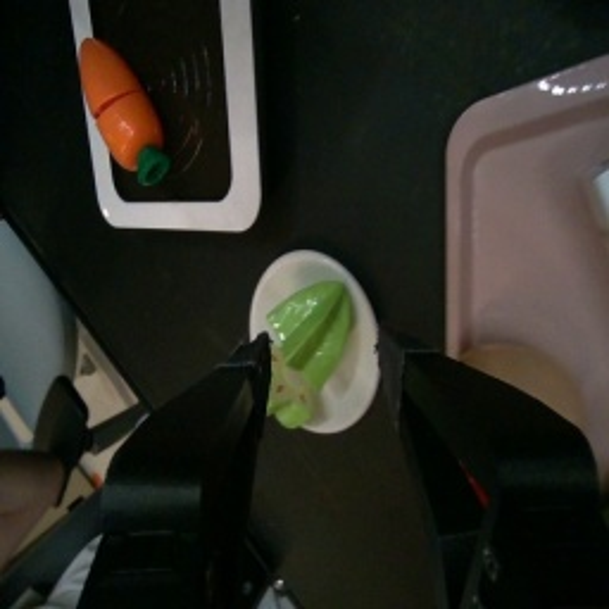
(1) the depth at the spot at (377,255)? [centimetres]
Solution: approx. 22.5 cm
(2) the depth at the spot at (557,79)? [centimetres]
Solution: approx. 16.5 cm
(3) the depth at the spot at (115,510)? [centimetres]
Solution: approx. 7.0 cm
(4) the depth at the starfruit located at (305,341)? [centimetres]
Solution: approx. 22.0 cm
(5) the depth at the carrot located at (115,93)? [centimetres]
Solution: approx. 22.1 cm
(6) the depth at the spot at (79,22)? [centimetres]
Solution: approx. 25.0 cm
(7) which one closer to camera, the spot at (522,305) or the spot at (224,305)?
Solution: the spot at (522,305)
